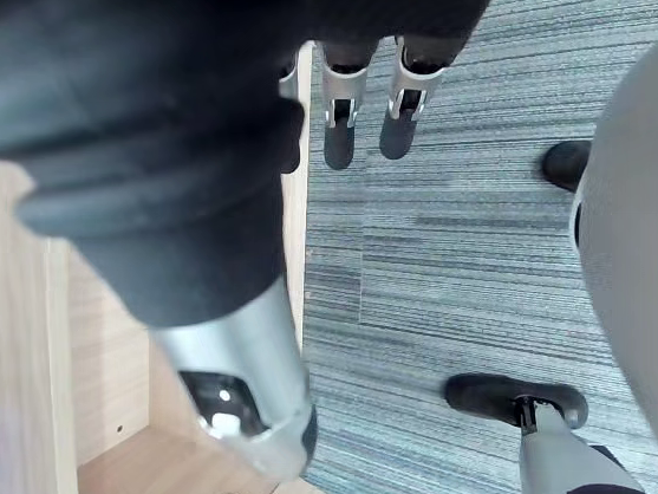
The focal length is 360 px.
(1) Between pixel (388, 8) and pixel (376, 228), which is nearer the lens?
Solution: pixel (388, 8)
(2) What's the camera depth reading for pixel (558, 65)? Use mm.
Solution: 503
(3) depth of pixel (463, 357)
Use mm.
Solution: 585
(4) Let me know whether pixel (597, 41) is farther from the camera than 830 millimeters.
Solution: no
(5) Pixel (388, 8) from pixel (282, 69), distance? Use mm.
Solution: 21
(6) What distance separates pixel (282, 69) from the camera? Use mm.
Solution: 59
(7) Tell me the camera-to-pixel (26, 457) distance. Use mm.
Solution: 298
